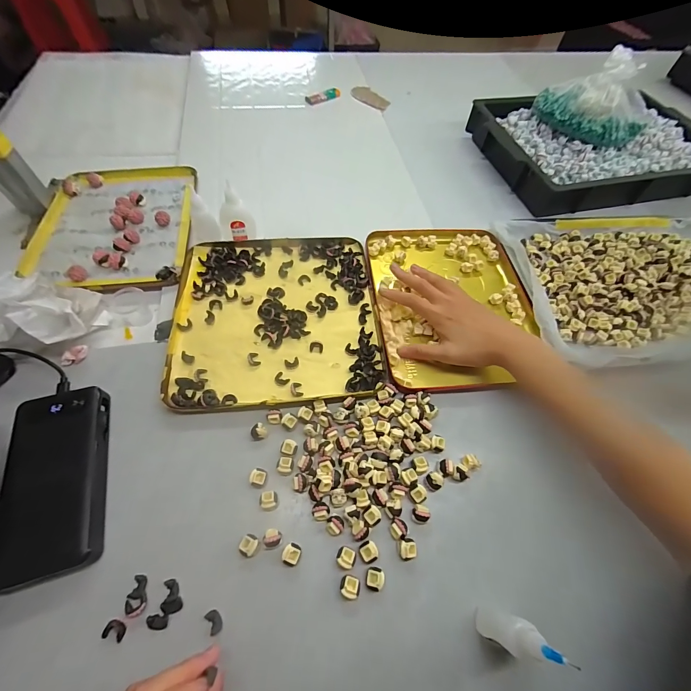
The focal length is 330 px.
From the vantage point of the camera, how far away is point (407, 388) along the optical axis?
14.38 inches

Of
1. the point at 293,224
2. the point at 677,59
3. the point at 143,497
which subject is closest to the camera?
the point at 143,497

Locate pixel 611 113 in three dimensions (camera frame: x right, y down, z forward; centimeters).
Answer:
(43.1, -37.6, 53.1)

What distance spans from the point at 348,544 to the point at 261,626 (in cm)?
8.9

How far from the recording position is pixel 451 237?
50.0cm

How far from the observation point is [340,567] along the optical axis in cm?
28.2

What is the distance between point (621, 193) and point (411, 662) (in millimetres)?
702

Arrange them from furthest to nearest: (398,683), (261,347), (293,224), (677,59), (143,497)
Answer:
(677,59) > (293,224) > (261,347) > (143,497) > (398,683)

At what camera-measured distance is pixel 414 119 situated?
691 mm

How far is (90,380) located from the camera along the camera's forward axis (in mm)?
358

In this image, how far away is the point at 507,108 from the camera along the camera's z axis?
0.626 m

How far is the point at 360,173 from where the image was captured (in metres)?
0.591

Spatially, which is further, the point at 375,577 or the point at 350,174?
the point at 350,174

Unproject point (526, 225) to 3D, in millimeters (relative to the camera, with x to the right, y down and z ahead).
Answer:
(281, -187, 509)

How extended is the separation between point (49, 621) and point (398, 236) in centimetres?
53.4

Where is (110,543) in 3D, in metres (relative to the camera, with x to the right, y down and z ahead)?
(-0.201, 0.170, 0.281)

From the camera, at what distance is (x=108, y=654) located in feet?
0.811

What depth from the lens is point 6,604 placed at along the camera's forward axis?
0.842 feet

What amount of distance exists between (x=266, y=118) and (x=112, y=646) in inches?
30.89

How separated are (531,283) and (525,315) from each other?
4.5cm

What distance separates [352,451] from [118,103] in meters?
0.787

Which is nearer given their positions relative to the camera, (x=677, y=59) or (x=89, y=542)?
(x=89, y=542)

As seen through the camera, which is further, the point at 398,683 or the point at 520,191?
the point at 520,191
